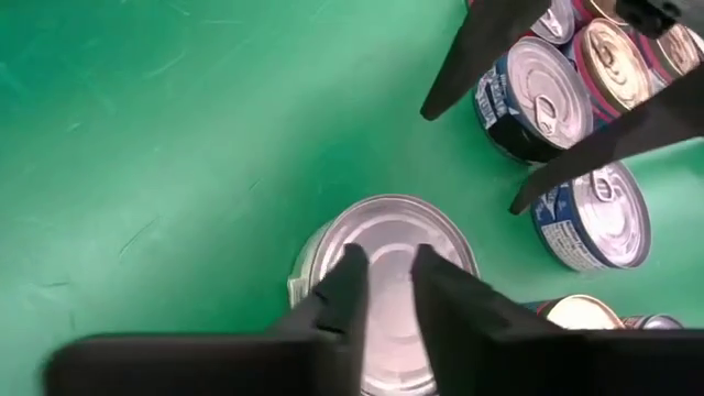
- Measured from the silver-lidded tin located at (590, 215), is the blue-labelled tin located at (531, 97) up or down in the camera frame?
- Up
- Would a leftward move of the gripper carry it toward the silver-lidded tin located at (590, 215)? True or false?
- False
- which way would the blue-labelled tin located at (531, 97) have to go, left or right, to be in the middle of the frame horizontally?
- Left
